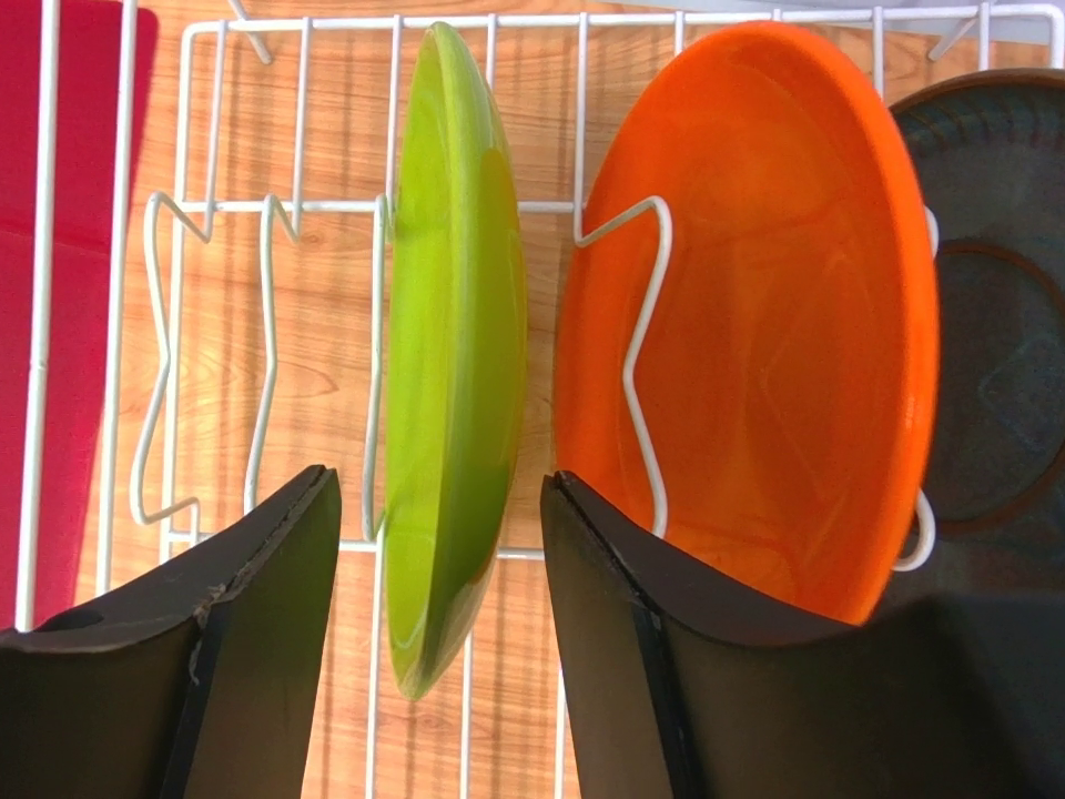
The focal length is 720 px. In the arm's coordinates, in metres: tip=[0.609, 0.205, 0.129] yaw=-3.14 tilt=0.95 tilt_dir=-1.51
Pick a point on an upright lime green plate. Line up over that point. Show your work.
Upright lime green plate: at (452, 334)
Spot straight below the gripper: (464, 464)
Gap right in the picture ≈ 0.007 m
Gap up in the picture ≈ 0.024 m
Picture right, in the arm's axes = (cos(yaw), sin(yaw)) = (cos(-3.14), sin(-3.14)) = (-1.000, -0.002)
Picture up, in the arm's axes = (-sin(yaw), cos(yaw)) = (0.002, -1.000)
Move = gap right × picture right + gap up × picture up = 0.007 × (-1.000, -0.002) + 0.024 × (0.002, -1.000) = (-0.007, -0.024) m
Target = tip + move = (0.609, 0.205) + (-0.007, -0.024) = (0.602, 0.181) m
Length of the move = √((-0.007)² + (-0.024)²) = 0.025 m
Lined up to begin with (within 0.02 m)? 0.025 ≥ 0.02, so no
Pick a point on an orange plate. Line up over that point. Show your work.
Orange plate: at (754, 316)
Spot straight below the gripper: (464, 464)
Gap right in the picture ≈ 0.064 m
Gap up in the picture ≈ 0.032 m
Picture right, in the arm's axes = (cos(yaw), sin(yaw)) = (cos(-3.14), sin(-3.14)) = (-1.000, -0.002)
Picture up, in the arm's axes = (-sin(yaw), cos(yaw)) = (0.002, -1.000)
Move = gap right × picture right + gap up × picture up = 0.064 × (-1.000, -0.002) + 0.032 × (0.002, -1.000) = (-0.064, -0.032) m
Target = tip + move = (0.609, 0.205) + (-0.064, -0.032) = (0.545, 0.173) m
Length of the move = √((-0.064)² + (-0.032)²) = 0.072 m
Lined up to begin with (within 0.02 m)? 0.072 ≥ 0.02, so no
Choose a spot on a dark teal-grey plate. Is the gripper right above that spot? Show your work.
Dark teal-grey plate: at (1021, 384)
Spot straight below the gripper: (464, 464)
Gap right in the picture ≈ 0.119 m
Gap up in the picture ≈ 0.019 m
Picture right, in the arm's axes = (cos(yaw), sin(yaw)) = (cos(-3.14), sin(-3.14)) = (-1.000, -0.002)
Picture up, in the arm's axes = (-sin(yaw), cos(yaw)) = (0.002, -1.000)
Move = gap right × picture right + gap up × picture up = 0.119 × (-1.000, -0.002) + 0.019 × (0.002, -1.000) = (-0.119, -0.019) m
Target = tip + move = (0.609, 0.205) + (-0.119, -0.019) = (0.490, 0.186) m
Length of the move = √((-0.119)² + (-0.019)²) = 0.121 m
Lined up (within 0.02 m)? 0.121 ≥ 0.02, so no
